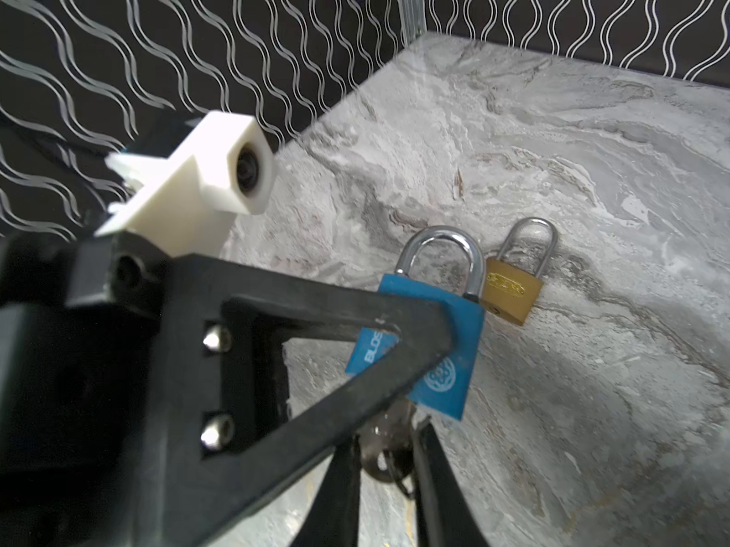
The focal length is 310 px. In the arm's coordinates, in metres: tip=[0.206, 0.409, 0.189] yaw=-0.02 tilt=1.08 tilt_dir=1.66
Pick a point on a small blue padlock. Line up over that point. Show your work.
Small blue padlock: at (438, 392)
Spot straight below the gripper: (384, 440)
Offset right in the image ≈ 0.018 m
Offset up in the image ≈ 0.010 m
Image right, in the arm's axes = (cos(yaw), sin(yaw)) = (cos(-0.02), sin(-0.02)) = (1.000, -0.020)
Image up, in the arm's axes = (-sin(yaw), cos(yaw)) = (0.020, 1.000)
Move = offset right * image right + offset up * image up = 0.018 * (1.000, -0.020) + 0.010 * (0.020, 1.000) = (0.018, 0.010) m
Target = tip + move = (0.206, 0.409) + (0.018, 0.010) = (0.224, 0.419) m
Distance to move = sqrt(0.018^2 + 0.010^2) = 0.021 m
Lined up before moving (within 0.02 m)? 0.021 >= 0.02, so no
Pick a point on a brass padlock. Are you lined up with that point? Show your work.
Brass padlock: at (511, 289)
Spot straight below the gripper: (384, 440)
Offset right in the image ≈ 0.087 m
Offset up in the image ≈ 0.134 m
Image right, in the arm's axes = (cos(yaw), sin(yaw)) = (cos(-0.02), sin(-0.02)) = (1.000, -0.020)
Image up, in the arm's axes = (-sin(yaw), cos(yaw)) = (0.020, 1.000)
Move = offset right * image right + offset up * image up = 0.087 * (1.000, -0.020) + 0.134 * (0.020, 1.000) = (0.090, 0.132) m
Target = tip + move = (0.206, 0.409) + (0.090, 0.132) = (0.296, 0.541) m
Distance to move = sqrt(0.090^2 + 0.132^2) = 0.160 m
Lined up (within 0.02 m)? 0.160 >= 0.02, so no
